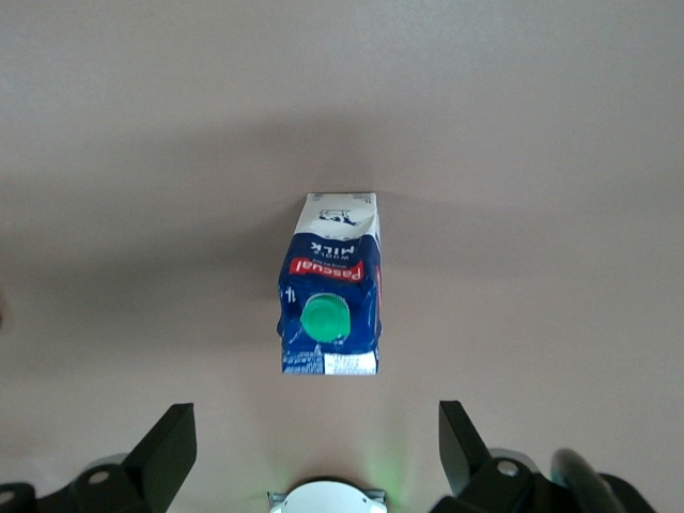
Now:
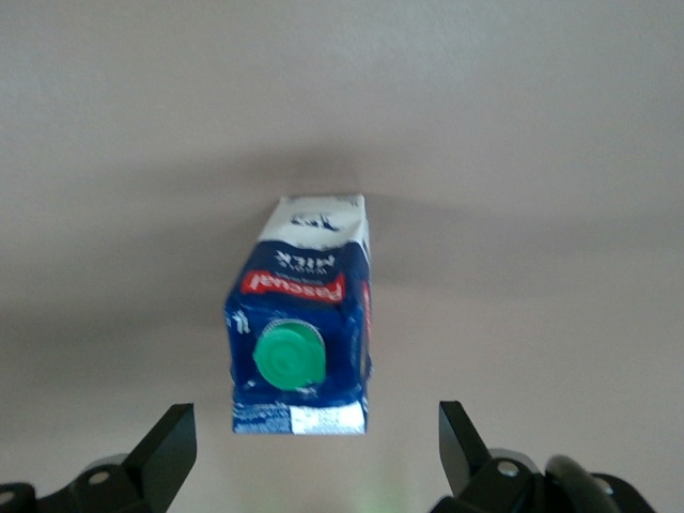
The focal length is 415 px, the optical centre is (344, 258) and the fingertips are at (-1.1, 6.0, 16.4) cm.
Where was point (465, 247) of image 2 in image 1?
[460, 236]
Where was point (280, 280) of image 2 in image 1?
[316, 264]
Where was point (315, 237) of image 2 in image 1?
[339, 230]
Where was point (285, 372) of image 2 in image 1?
[322, 330]
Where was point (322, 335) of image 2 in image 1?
[348, 304]
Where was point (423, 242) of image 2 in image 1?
[425, 231]
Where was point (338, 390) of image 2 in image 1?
[358, 343]
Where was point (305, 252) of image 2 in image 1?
[332, 243]
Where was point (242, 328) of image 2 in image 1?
[290, 299]
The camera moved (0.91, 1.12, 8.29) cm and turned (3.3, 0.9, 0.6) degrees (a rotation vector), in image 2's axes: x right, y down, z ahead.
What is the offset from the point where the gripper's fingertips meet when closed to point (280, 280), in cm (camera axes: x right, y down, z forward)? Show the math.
Match in image 1: (316, 264)
Lens distortion: small
With the camera's turn undone = (316, 264) rotated by (-3.3, -0.9, -0.6) degrees = (310, 288)
Disparity in x = 310 - 280 = 30 px
Pixels from centre = 310 - 344 = -34 px
Depth = (focal length * move right - pixels from centre * move ahead) / disparity = (415 * 0.91 - (-34) * 8.29) / 30 = (377.65 - (-281.86)) / 30 = 659.51 / 30 = 22.0 cm
Right of the camera = (x - centre x) * depth / focal length = (280 - 344) * 22.0 / 415 = -3.4 cm
Down from the camera = (y - centre y) * depth / focal length = (280 - 258) * 22.0 / 415 = 1.2 cm
Offset = (right, down, depth) - fingertips = (-3.4, 1.2, 22.0) - (-1.1, 6.0, 16.4) = (-2.3, -4.8, 5.6) cm
Is that point where the fingertips would close? no
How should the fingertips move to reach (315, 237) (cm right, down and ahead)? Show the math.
Match in image 1: (339, 230)
Lens distortion: small
With the camera's turn undone = (339, 230) rotated by (-3.3, -0.9, -0.6) degrees = (332, 254)
Disparity in x = 332 - 315 = 17 px
Pixels from centre = 332 - 344 = -12 px
Depth = (focal length * move right - pixels from centre * move ahead) / disparity = (415 * 0.91 - (-12) * 8.29) / 17 = (377.65 - (-99.48)) / 17 = 477.13 / 17 = 28.1 cm
Right of the camera = (x - centre x) * depth / focal length = (315 - 344) * 28.1 / 415 = -2.0 cm
Down from the camera = (y - centre y) * depth / focal length = (237 - 258) * 28.1 / 415 = -1.4 cm
Offset = (right, down, depth) - fingertips = (-2.0, -1.4, 28.1) - (-1.1, 6.0, 16.4) = (-0.9, -7.4, 11.7) cm
Is that point where the fingertips would close? no
